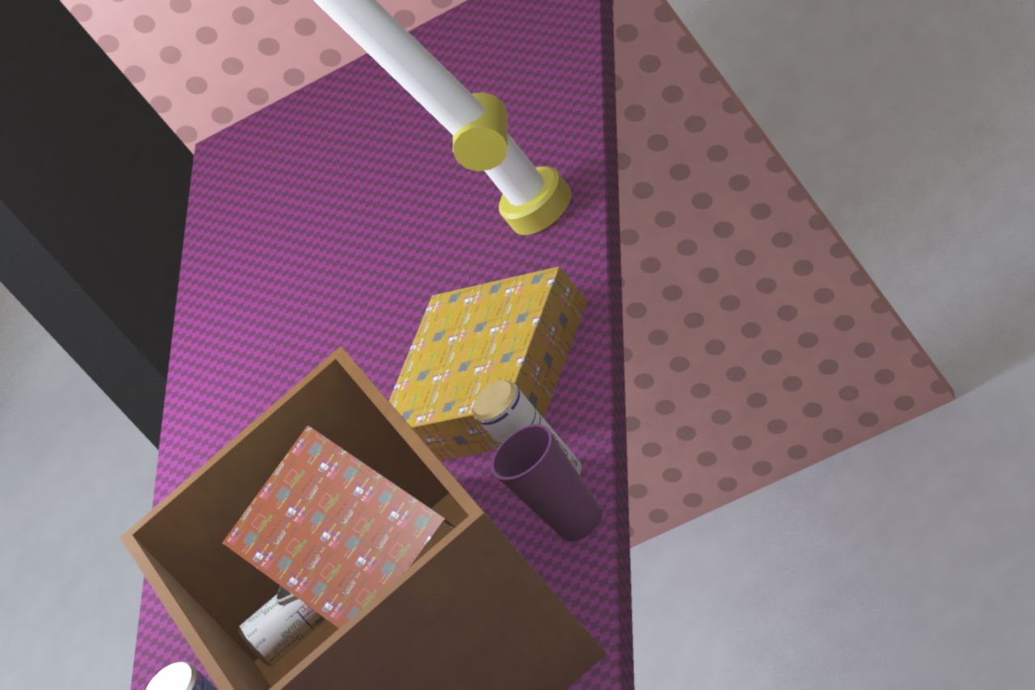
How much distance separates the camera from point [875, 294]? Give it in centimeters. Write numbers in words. four hundred eighty centimetres
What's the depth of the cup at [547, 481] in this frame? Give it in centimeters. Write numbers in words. three hundred fifty-six centimetres
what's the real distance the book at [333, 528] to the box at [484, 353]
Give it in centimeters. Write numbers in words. forty centimetres
